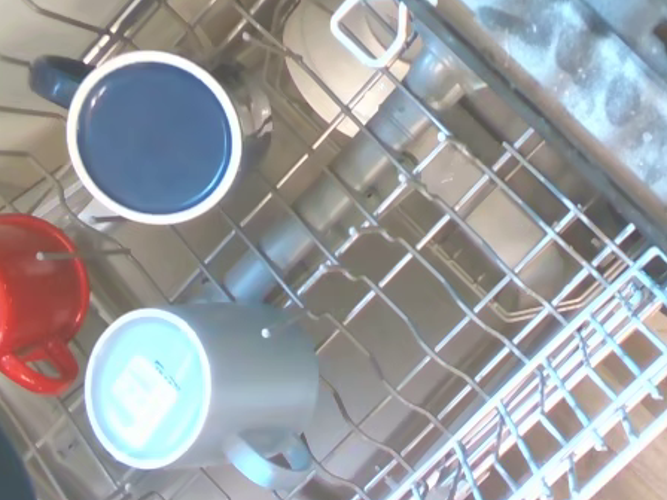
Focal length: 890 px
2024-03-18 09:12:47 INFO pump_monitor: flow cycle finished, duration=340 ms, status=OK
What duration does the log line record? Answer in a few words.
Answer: 340 ms
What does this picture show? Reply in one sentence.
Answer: The picture shows several coloured mugs sitting in a dishwasher's wire rack.
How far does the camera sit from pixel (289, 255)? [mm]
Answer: 537
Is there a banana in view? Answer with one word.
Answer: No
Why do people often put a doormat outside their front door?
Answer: It lets people wipe dirt off their shoes before they come inside.
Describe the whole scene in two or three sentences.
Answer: A wire dishwasher rack is seen from above, with a blue mug, a red mug and a grey mug on its left side. Much of the rest of the rack is empty, and the lower part of the dishwasher shows through the wires.
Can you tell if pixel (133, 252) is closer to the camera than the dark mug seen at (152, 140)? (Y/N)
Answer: N.
